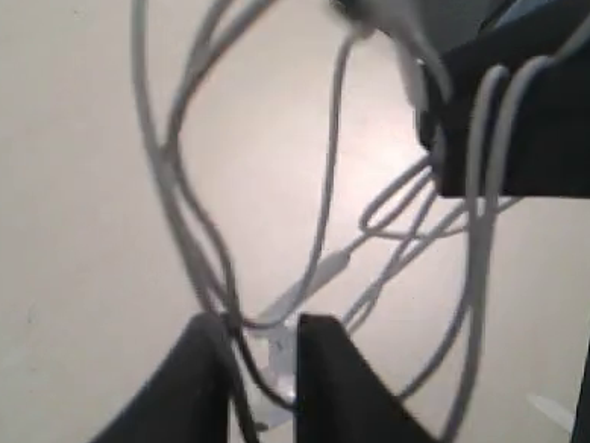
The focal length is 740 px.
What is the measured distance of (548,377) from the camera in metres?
0.647

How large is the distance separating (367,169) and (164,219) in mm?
242

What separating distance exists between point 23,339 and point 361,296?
265mm

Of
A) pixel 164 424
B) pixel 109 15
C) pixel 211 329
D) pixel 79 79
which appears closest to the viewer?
pixel 164 424

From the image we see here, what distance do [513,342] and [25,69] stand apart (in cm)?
47.1

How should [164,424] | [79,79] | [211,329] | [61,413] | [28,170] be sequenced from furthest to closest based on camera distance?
[79,79] > [28,170] > [61,413] > [211,329] > [164,424]

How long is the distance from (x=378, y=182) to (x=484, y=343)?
0.179 m

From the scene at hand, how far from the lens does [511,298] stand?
69.7 cm

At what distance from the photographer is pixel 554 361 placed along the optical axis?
663 millimetres

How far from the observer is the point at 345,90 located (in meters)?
0.810

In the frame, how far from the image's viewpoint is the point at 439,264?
682mm

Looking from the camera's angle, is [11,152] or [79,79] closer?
[11,152]

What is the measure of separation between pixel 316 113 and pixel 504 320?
10.53 inches

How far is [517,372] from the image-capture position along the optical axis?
2.078ft

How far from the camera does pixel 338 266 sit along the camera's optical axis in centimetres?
61.5

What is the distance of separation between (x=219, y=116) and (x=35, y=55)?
0.550 feet

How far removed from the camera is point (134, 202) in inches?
22.20

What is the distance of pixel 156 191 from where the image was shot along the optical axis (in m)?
0.578

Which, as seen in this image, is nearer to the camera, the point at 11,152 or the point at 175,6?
the point at 11,152

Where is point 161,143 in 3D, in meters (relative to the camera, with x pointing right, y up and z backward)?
(-0.110, 0.064, -0.608)

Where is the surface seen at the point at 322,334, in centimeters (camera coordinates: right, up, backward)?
(0.4, -1.6, -10.9)

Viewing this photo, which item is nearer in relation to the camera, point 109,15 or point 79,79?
point 79,79

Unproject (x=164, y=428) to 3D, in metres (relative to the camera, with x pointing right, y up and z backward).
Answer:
(-0.014, -0.022, -0.083)
